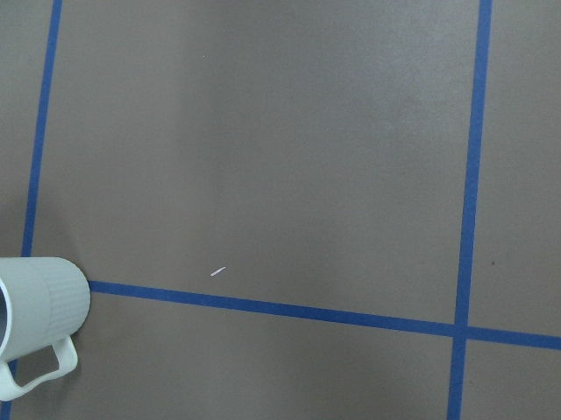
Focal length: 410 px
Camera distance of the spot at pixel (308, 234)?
347 millimetres
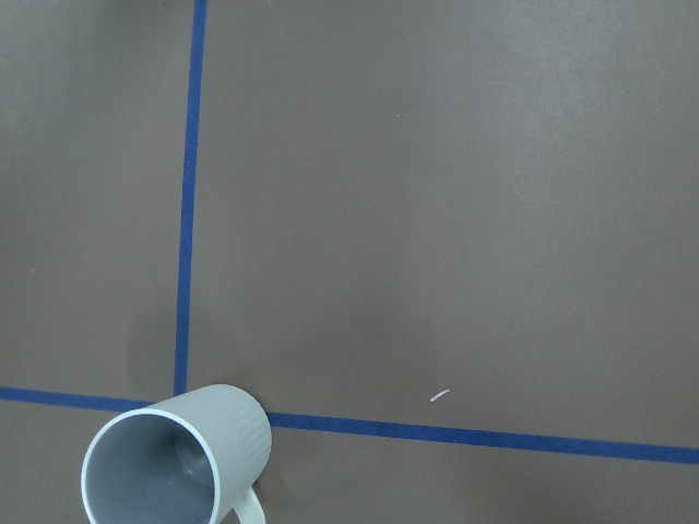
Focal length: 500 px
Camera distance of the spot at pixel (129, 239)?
388 millimetres
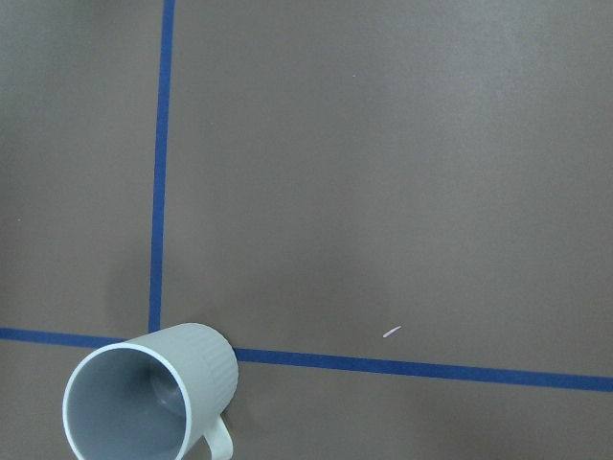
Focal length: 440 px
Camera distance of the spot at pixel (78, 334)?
371 millimetres
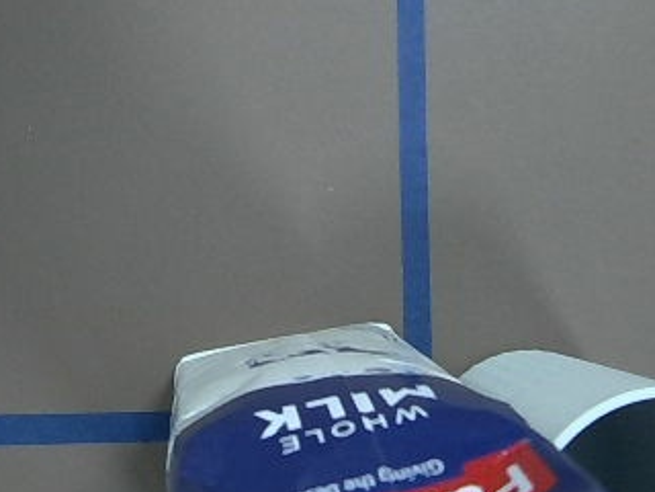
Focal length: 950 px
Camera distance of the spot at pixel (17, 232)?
312 millimetres
